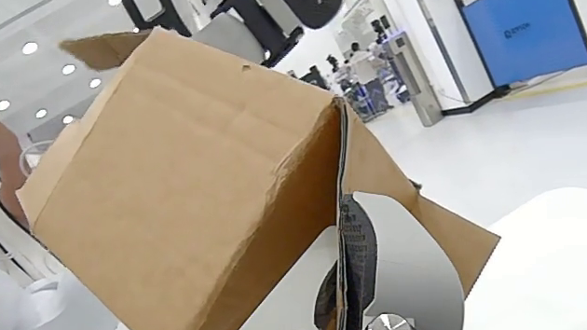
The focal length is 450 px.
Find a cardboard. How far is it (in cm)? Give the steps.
Position in the image: (195, 188)
Edge pixels: (127, 325), (329, 95)
Size in the image = √((329 − 127)² + (325 − 95)²) = 306 px
Real size ≈ 8.1 cm
Depth = focal length × real size / size in the image = 450 × 8.1 / 306 = 11.9 cm
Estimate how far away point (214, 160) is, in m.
0.12
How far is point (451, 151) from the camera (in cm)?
379.5
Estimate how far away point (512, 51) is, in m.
4.00
